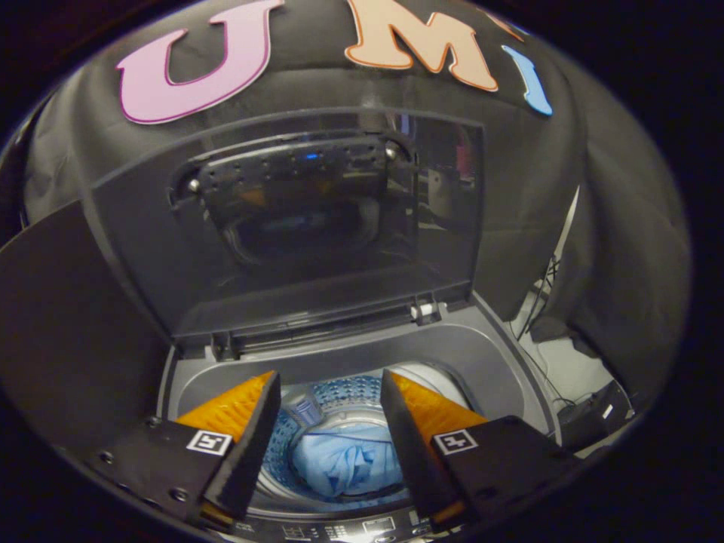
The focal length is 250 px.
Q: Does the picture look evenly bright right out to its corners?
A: No, the wide fisheye view fades to black at the corners.
Q: which of the spot at pixel (504, 262) and the washing machine seen at (489, 354) does the camera see from farther away
A: the spot at pixel (504, 262)
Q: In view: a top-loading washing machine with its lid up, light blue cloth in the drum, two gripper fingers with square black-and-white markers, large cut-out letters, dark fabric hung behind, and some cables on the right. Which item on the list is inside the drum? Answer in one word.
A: Cloth
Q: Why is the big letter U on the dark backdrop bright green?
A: The letter U isn't green; it's a pinkish purple.
